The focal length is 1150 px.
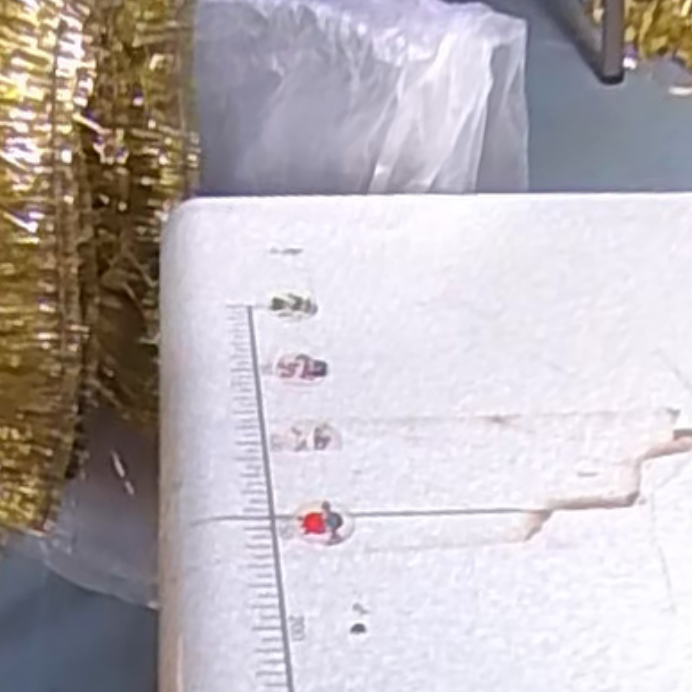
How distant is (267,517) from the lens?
0.458 meters

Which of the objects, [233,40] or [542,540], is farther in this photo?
[233,40]

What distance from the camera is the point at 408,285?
0.596 metres

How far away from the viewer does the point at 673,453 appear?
1.675 feet

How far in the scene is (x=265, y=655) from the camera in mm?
404

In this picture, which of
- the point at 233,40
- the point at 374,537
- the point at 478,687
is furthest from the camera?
the point at 233,40

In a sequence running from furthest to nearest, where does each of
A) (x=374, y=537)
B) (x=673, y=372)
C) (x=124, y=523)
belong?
1. (x=124, y=523)
2. (x=673, y=372)
3. (x=374, y=537)

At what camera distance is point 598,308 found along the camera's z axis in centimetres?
58.8

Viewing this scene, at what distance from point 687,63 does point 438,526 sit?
7.682ft

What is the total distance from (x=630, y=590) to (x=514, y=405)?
0.109 metres

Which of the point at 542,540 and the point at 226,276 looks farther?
the point at 226,276

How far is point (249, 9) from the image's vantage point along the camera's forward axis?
602 mm

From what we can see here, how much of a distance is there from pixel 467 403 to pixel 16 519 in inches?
14.54

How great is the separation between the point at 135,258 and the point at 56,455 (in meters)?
0.142

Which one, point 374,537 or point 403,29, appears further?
point 403,29

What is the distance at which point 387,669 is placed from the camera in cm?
40.6

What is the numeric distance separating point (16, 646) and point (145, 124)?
2.455ft

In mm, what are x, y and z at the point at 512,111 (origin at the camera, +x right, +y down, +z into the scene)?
(90, -129, 675)

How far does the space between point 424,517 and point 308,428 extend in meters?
0.067

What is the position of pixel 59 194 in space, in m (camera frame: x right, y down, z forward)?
(-0.158, -0.084, 0.632)

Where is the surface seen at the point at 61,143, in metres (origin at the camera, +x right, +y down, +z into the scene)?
(-0.154, -0.109, 0.624)

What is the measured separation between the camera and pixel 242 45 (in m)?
0.613

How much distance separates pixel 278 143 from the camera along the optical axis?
64.0 cm
